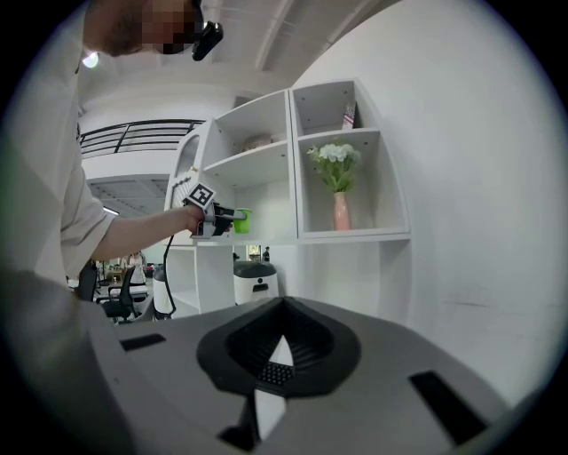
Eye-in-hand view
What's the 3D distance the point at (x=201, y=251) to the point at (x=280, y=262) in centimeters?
125.2
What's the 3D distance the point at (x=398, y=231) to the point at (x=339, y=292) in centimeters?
56.0
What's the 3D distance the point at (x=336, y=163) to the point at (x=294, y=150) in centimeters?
13.4
